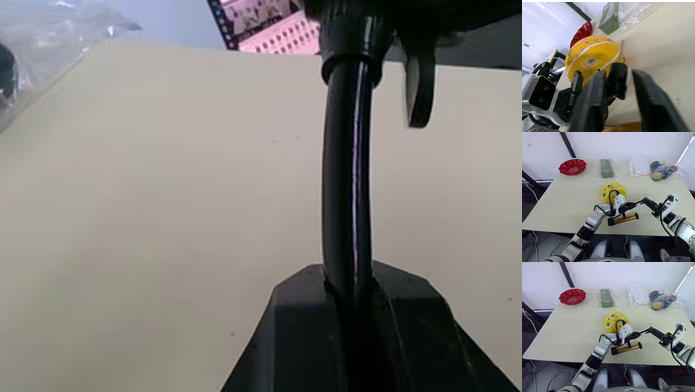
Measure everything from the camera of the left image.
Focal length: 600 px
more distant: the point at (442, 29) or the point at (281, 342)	the point at (442, 29)
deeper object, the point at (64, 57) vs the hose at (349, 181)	the point at (64, 57)
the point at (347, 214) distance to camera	87 mm
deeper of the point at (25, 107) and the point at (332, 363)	the point at (25, 107)
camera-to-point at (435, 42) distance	101 mm
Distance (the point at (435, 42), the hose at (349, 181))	31 mm
